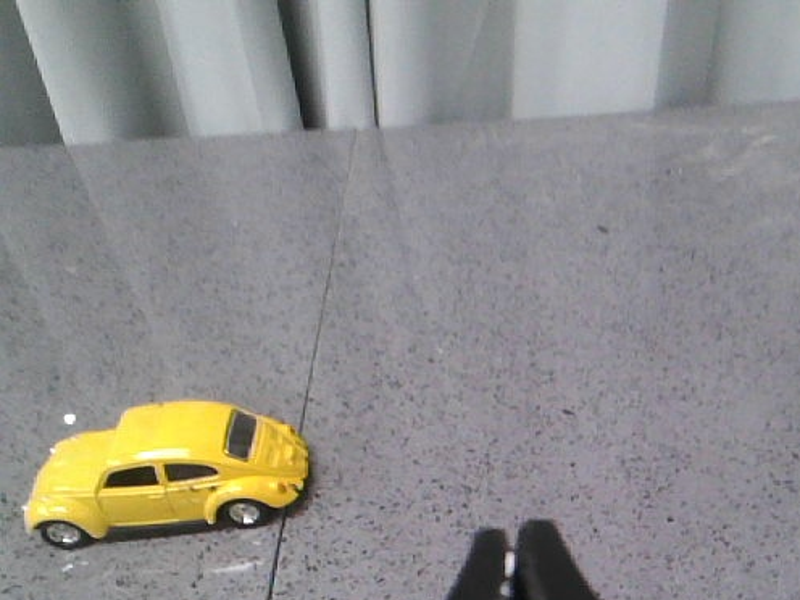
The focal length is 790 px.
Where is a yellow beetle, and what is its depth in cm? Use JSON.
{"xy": [183, 460], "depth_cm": 30.3}
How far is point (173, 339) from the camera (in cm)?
42.4
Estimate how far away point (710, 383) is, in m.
0.382
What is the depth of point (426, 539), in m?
0.314
